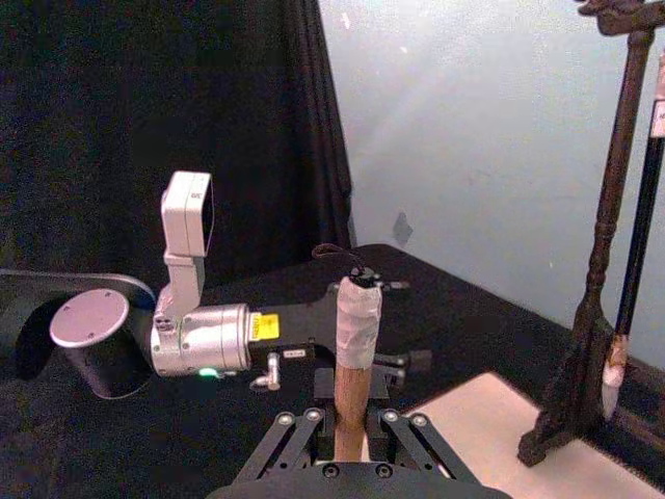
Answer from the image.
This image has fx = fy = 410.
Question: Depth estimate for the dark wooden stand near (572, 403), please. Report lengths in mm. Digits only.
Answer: 338

